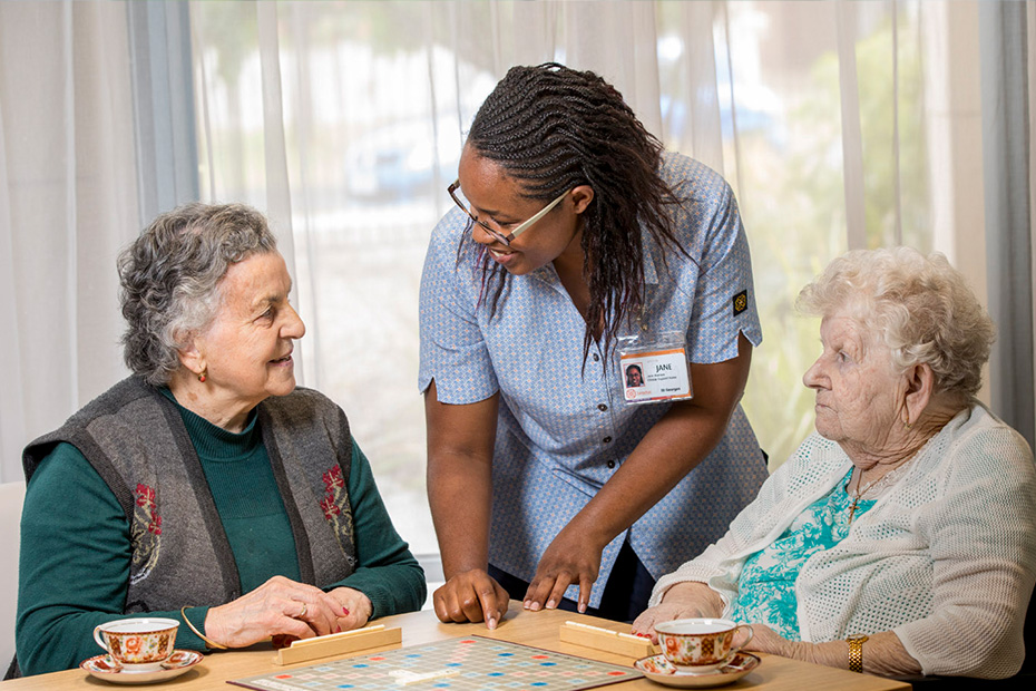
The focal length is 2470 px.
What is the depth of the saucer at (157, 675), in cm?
273.6
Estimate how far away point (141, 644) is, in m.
2.73
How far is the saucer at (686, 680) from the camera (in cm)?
265.6
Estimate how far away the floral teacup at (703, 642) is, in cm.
265.6
